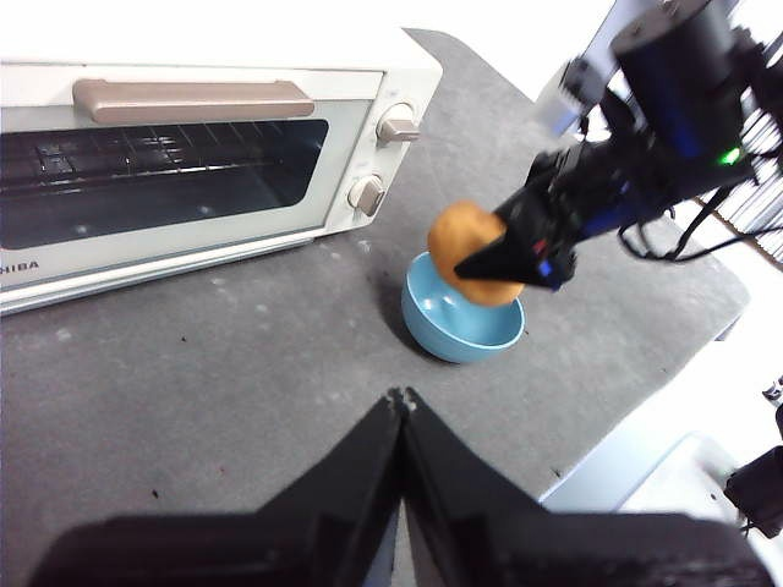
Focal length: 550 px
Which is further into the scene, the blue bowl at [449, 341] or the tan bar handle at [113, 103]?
the blue bowl

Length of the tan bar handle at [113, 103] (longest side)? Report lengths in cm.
about 13.3 cm

